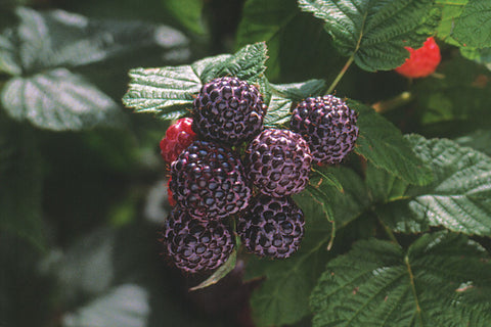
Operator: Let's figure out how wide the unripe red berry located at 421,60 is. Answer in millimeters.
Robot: 10mm or so.
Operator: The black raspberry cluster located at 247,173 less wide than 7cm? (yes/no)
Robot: yes
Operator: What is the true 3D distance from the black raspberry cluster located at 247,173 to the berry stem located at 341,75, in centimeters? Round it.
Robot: Around 3cm, point to point.
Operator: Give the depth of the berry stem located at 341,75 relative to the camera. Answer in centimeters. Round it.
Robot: 13cm, roughly.
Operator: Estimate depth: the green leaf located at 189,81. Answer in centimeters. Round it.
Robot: Depth: 13cm.
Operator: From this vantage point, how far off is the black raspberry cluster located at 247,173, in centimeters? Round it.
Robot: 12cm.
